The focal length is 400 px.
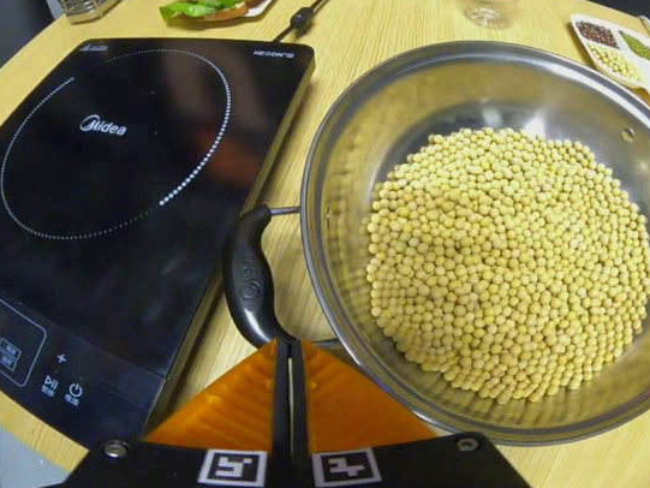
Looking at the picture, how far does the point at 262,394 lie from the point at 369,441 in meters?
0.039

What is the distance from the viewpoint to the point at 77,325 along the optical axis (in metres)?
0.165

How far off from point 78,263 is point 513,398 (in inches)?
10.23

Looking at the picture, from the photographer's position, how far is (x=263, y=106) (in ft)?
0.782

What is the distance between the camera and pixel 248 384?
11.8cm

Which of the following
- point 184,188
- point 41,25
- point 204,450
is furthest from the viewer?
point 41,25

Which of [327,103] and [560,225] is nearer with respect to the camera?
[560,225]

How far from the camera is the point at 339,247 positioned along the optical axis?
217mm

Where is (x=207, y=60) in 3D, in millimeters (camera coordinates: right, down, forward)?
(-94, -166, 265)

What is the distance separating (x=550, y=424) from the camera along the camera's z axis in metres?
0.159

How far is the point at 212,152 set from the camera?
22.0 cm

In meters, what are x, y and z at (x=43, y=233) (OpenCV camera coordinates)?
(-0.170, 0.001, 0.189)

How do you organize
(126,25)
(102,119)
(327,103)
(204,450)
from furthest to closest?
(126,25) → (327,103) → (102,119) → (204,450)

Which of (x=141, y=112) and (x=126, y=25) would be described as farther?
(x=126, y=25)

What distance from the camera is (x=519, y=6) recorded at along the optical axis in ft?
1.303

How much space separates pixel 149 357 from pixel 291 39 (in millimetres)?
369

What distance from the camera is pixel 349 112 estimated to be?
0.742 feet

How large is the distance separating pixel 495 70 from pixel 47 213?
34.9 cm

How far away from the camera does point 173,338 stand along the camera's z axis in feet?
0.549

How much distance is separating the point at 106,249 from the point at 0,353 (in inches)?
4.03

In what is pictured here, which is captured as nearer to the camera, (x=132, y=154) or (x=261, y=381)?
(x=261, y=381)

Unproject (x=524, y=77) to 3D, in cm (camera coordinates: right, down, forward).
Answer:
(16.7, -14.2, 25.3)

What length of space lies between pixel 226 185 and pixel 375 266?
0.341ft
